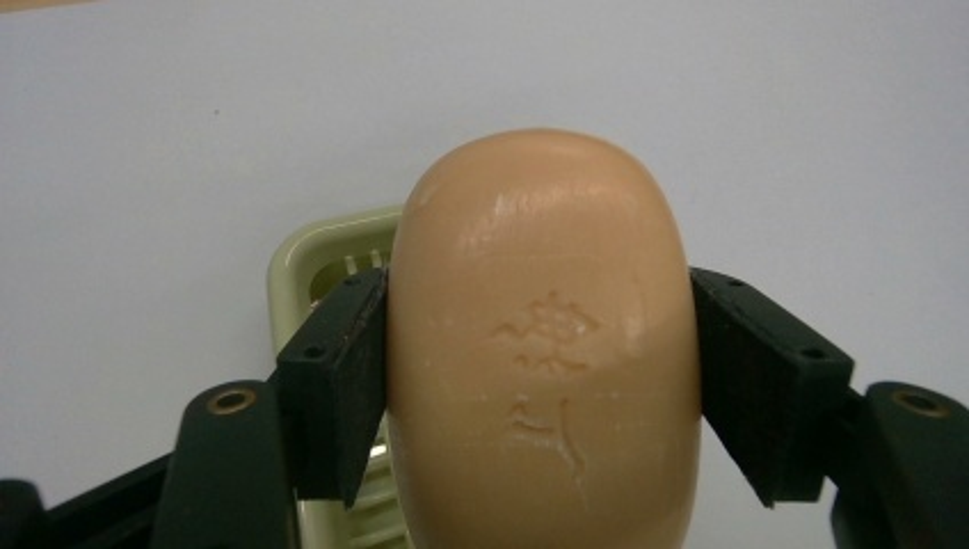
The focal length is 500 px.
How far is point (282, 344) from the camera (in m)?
0.141
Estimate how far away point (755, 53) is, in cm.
26.2
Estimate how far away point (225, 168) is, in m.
0.203
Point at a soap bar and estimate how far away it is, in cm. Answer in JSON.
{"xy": [542, 355], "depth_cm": 7.5}
